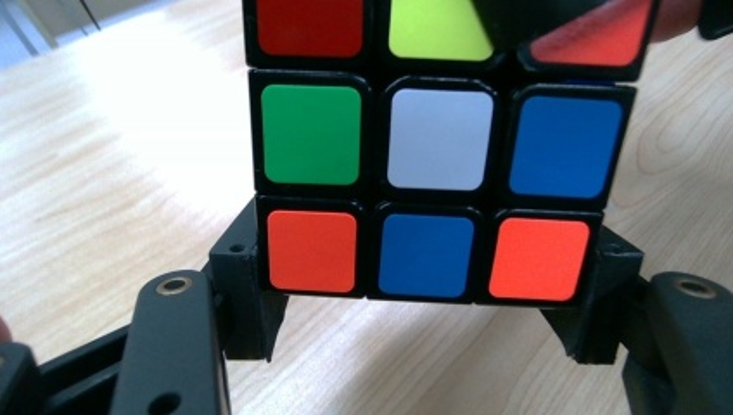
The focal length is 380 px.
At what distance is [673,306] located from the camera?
0.201ft

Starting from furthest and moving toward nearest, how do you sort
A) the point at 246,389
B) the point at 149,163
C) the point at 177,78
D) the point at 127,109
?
the point at 177,78, the point at 127,109, the point at 149,163, the point at 246,389

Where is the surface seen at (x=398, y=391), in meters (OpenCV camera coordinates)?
(0.012, 0.067, 0.137)

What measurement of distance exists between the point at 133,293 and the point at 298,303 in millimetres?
81

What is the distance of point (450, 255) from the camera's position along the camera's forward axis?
0.070 m

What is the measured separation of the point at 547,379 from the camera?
13.4 centimetres

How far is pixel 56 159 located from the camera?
0.249 metres

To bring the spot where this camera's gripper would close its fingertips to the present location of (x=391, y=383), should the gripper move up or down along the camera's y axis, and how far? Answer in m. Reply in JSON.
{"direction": "down", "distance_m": 0.058}

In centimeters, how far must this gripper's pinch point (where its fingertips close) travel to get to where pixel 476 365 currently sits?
6.6

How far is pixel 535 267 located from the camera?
7.0 cm

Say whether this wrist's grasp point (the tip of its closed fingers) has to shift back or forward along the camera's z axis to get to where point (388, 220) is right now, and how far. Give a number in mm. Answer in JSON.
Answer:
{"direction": "back", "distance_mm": 45}

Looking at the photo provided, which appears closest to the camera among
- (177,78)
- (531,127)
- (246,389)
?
(531,127)

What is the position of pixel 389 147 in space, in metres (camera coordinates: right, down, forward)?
(0.004, -0.010, 0.064)

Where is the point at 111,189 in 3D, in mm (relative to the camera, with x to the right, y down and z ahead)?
(-153, -11, 224)

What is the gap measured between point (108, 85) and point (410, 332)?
318 millimetres

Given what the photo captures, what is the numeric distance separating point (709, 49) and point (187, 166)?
35.2 cm

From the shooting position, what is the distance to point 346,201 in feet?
0.222

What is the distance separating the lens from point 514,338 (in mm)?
145

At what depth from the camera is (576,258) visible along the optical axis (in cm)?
6.9

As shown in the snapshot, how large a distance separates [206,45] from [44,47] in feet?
4.389

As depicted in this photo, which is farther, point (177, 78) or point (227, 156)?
point (177, 78)

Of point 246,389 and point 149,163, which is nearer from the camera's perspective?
point 246,389

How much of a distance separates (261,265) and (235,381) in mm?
96

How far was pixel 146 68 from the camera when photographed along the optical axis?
320 mm

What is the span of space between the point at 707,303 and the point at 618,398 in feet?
0.288

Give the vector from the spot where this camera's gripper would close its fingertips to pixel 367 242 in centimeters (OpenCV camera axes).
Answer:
(-0.9, -0.1, -4.3)
